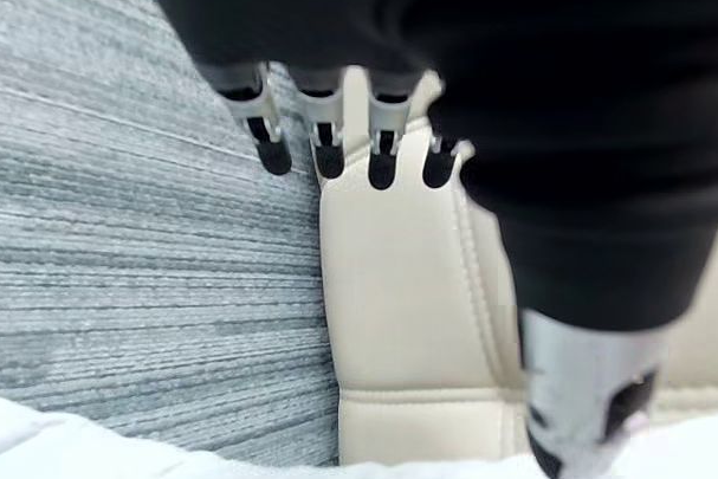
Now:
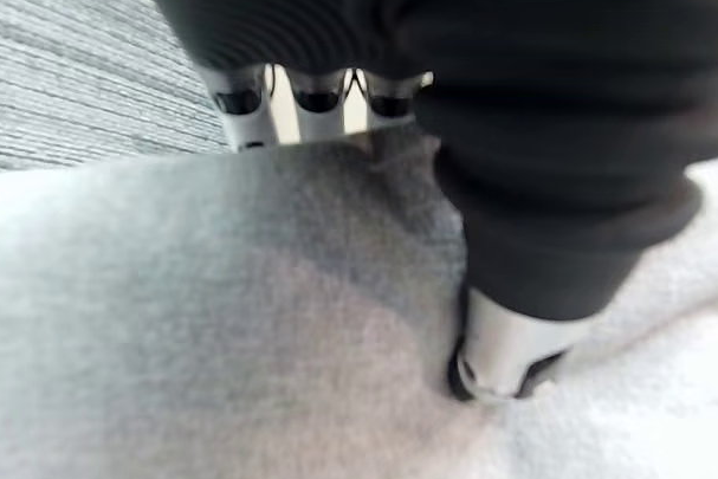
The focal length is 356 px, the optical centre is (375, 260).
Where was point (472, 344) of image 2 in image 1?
on the gripper
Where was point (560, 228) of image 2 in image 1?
on the gripper
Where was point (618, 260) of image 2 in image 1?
on the gripper
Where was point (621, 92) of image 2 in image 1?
on the gripper
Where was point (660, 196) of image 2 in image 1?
on the gripper
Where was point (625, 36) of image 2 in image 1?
on the gripper
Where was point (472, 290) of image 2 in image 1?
on the gripper
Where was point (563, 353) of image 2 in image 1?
on the gripper
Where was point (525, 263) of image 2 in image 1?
on the gripper
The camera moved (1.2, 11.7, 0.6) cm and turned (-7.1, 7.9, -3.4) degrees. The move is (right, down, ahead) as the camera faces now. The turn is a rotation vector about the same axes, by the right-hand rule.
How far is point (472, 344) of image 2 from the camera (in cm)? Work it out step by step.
In image 1: it moves with the camera, so can't triangulate
Depth ≈ 9.5 cm
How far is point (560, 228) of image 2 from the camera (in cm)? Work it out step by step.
In image 1: it moves with the camera, so can't triangulate
Depth ≈ 5.6 cm
